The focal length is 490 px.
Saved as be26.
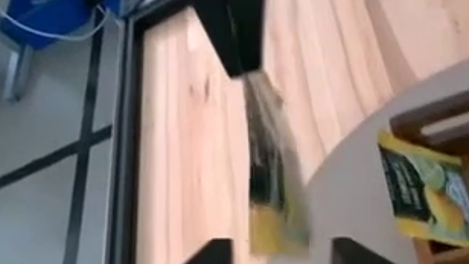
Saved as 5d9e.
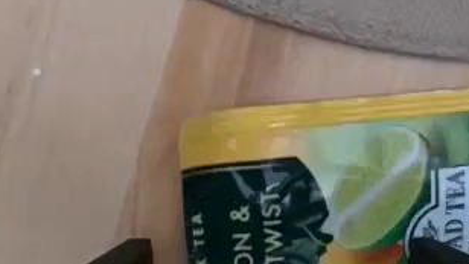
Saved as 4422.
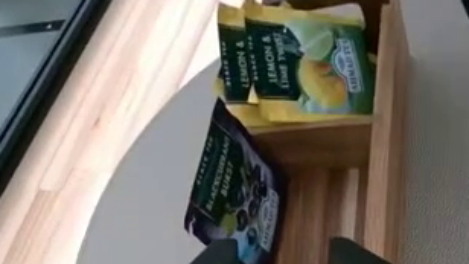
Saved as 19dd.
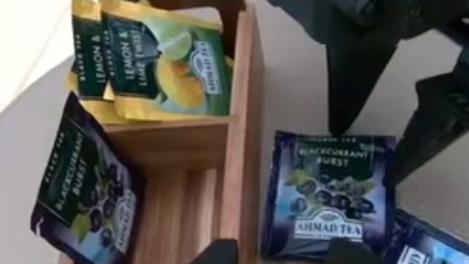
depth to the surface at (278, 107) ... 0.298 meters
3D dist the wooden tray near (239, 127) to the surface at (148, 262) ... 0.084 meters
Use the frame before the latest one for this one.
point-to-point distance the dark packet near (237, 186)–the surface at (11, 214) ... 0.230 meters
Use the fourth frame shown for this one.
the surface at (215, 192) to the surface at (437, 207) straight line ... 0.114 meters
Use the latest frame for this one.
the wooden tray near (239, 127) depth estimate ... 0.234 meters
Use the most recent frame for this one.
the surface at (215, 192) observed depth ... 0.266 meters
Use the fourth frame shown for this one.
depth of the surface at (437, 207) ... 0.242 meters
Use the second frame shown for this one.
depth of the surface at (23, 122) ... 0.093 meters
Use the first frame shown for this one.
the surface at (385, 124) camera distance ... 0.362 meters
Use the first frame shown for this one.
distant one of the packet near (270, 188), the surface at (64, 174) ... The surface at (64, 174)
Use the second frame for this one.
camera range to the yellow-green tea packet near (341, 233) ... 0.100 meters
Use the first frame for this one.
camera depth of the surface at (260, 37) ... 0.128 meters
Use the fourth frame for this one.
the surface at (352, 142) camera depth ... 0.250 meters
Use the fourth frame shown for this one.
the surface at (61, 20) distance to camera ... 0.390 meters
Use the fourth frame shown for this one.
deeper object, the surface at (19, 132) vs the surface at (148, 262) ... The surface at (19, 132)
